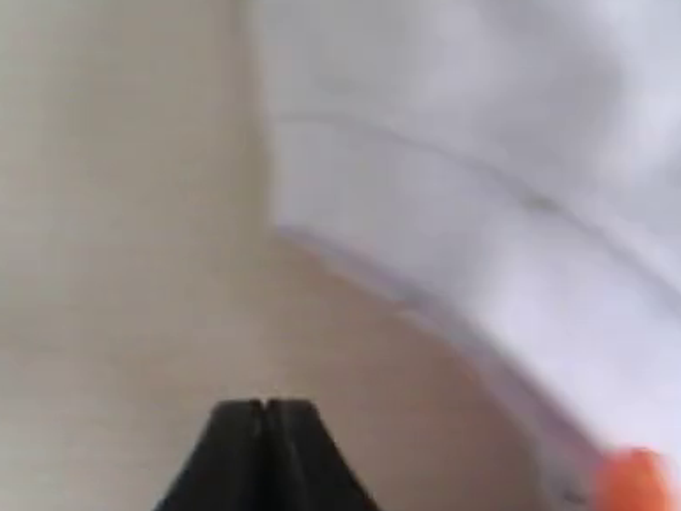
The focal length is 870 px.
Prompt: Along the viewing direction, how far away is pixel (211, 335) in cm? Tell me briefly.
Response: Depth: 15.7 centimeters.

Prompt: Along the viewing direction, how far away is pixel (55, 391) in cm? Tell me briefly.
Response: Depth: 15.6 centimeters.

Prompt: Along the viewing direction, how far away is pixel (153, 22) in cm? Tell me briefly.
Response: Depth: 14.2 centimeters.

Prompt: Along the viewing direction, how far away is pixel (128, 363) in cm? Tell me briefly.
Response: Depth: 15.6 centimeters.

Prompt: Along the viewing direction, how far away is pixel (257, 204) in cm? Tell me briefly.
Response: Depth: 15.2 centimeters.

